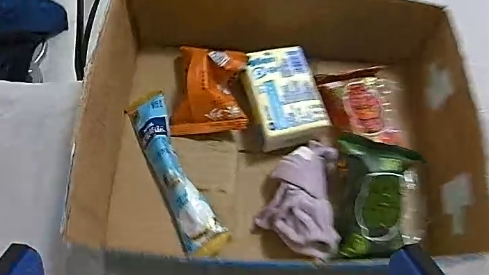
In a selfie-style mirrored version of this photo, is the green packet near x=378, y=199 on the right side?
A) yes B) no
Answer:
B)
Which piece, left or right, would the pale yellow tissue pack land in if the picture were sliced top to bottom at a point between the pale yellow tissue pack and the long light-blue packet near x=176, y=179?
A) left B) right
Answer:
B)
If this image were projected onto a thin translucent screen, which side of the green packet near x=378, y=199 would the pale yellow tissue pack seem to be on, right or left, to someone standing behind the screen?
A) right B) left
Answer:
A)
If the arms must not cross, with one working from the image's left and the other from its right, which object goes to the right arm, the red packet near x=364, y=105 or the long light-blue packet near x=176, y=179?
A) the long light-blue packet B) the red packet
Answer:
B)
